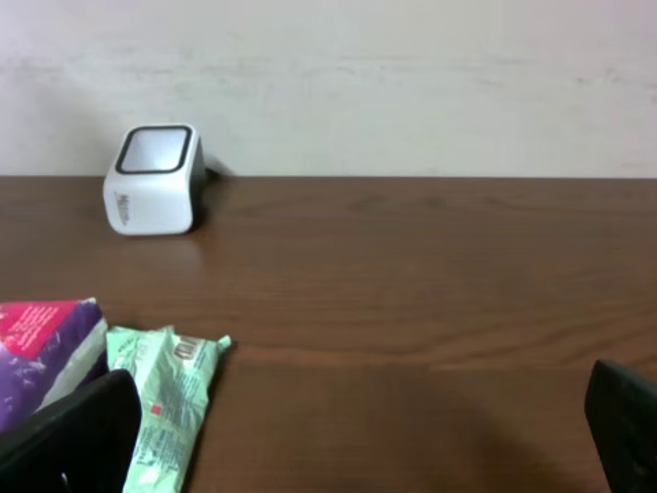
What depth would a depth sensor at the camera report for the point at (318,173)?
[A] 1238 millimetres [B] 614 millimetres [C] 2498 millimetres
[B]

What depth would a depth sensor at the camera report for the point at (274,200)?
[A] 549 millimetres [B] 2378 millimetres [C] 1143 millimetres
[A]

What depth would a depth sensor at the camera report for the point at (572,51)?
[A] 887 millimetres [B] 171 millimetres [C] 512 millimetres [D] 296 millimetres
[C]

